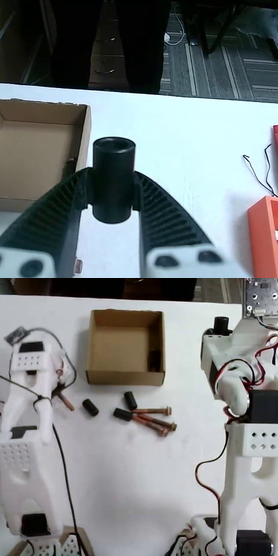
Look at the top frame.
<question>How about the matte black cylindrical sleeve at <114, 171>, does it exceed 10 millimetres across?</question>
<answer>yep</answer>
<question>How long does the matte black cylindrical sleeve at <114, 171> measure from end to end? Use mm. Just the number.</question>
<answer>47</answer>
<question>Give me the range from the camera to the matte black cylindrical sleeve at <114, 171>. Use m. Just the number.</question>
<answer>0.133</answer>
